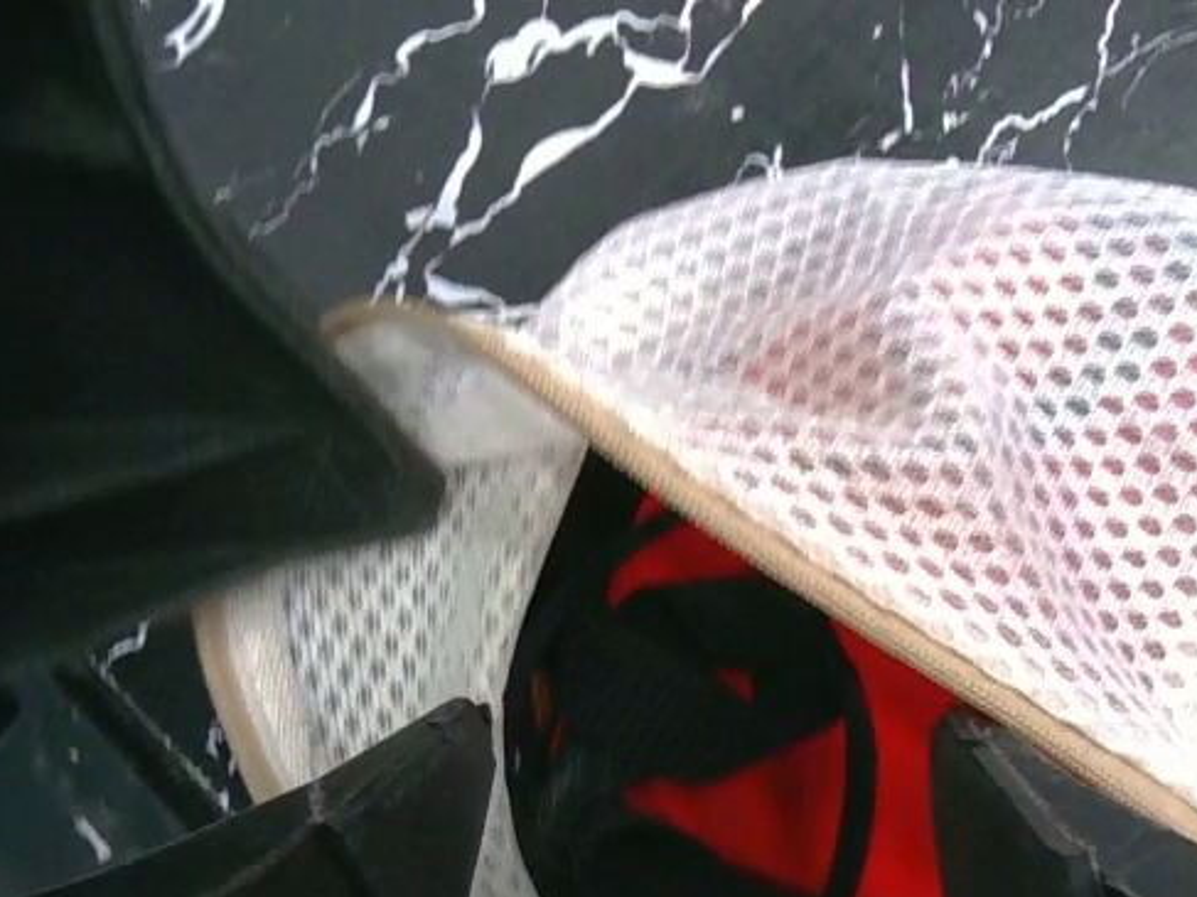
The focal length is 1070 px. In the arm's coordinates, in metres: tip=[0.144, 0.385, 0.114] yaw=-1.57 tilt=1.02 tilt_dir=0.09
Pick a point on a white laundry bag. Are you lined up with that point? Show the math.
White laundry bag: pixel (977, 382)
Going straight down, the gripper lands at: (730, 730)
Gap right in the image ≈ 0.039 m
Gap up in the image ≈ 0.048 m
Image right, in the arm's axes = (cos(yaw), sin(yaw)) = (cos(-1.57), sin(-1.57)) = (0.001, -1.000)
Image up, in the arm's axes = (-sin(yaw), cos(yaw)) = (1.000, 0.001)
Move = gap right · image right + gap up · image up = 0.039 · (0.001, -1.000) + 0.048 · (1.000, 0.001) = (0.048, -0.039) m
Target = tip + move = (0.144, 0.385) + (0.048, -0.039) = (0.192, 0.346) m
Length of the move = √(0.048² + (-0.039)²) = 0.062 m
Lined up (within 0.02 m)? 0.062 ≥ 0.02, so no
